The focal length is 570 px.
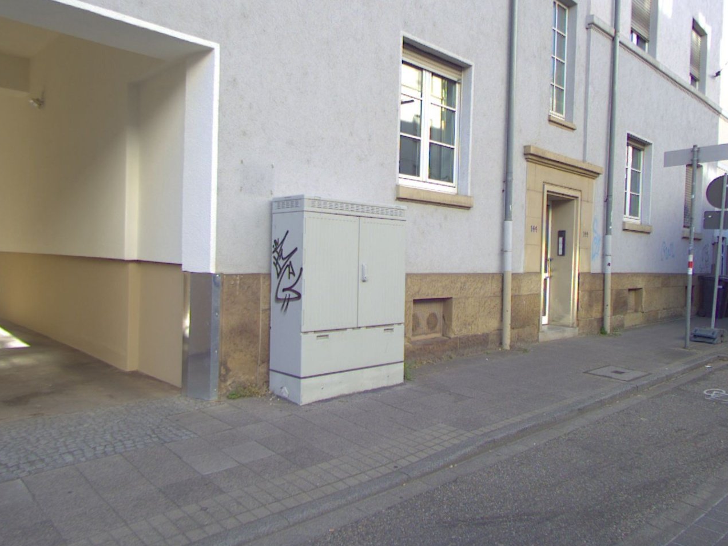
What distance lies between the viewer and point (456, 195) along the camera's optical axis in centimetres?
743

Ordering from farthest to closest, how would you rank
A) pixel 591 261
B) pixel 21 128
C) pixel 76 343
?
pixel 591 261 > pixel 21 128 > pixel 76 343

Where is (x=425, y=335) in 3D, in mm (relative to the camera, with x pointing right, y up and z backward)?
(798, -782, -7401)

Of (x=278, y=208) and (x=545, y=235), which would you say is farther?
(x=545, y=235)

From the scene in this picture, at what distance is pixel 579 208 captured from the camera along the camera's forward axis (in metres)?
10.1

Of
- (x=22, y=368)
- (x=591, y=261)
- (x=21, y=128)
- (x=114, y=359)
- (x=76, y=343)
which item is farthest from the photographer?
(x=591, y=261)

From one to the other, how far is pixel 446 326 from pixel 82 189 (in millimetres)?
5029

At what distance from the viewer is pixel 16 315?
971cm

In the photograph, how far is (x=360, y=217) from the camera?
5.56 m

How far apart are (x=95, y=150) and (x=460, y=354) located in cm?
525

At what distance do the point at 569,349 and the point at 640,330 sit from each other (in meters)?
3.43

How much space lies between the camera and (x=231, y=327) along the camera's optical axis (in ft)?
17.0

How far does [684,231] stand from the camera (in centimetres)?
1403

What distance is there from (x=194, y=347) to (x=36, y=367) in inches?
91.9

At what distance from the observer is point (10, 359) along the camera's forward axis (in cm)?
653

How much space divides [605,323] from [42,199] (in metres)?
9.91

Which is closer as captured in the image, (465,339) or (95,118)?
(95,118)

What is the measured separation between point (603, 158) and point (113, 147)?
8536mm

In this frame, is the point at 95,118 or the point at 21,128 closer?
the point at 95,118

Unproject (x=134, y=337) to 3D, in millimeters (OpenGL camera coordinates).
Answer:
(-2563, -694, -6293)

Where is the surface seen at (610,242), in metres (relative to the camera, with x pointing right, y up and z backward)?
(4.65, 0.56, -10.83)

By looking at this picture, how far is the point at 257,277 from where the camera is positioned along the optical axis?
5.35 metres

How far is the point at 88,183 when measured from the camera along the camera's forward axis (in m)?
6.94
